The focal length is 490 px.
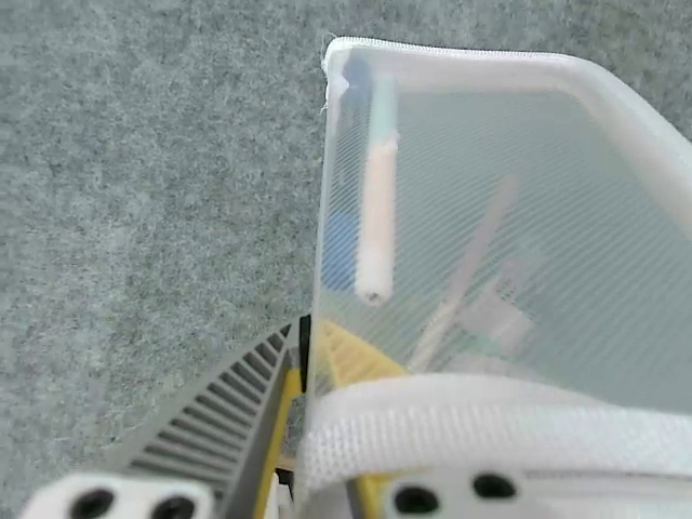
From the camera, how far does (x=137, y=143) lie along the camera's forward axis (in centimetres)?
23.2

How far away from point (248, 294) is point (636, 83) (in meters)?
0.23

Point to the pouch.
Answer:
(488,195)

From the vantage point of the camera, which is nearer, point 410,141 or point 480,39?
point 410,141

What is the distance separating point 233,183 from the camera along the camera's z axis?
24.0 centimetres

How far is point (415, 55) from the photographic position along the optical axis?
226mm

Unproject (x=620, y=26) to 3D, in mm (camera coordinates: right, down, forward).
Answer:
(146, -116, 251)

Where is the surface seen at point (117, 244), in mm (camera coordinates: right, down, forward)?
(-104, -4, 236)

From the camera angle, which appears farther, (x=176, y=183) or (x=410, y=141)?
(x=176, y=183)

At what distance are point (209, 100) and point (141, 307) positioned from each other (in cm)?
10.5

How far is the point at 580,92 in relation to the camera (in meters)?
0.21

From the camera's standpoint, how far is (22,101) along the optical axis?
0.731ft

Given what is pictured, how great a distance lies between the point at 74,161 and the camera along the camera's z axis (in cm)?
23.0

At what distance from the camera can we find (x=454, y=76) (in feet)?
0.68

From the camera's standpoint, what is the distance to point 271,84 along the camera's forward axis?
0.23 metres

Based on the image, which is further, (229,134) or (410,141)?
(229,134)

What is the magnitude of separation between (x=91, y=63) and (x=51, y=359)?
140mm

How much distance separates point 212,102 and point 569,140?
0.16 metres
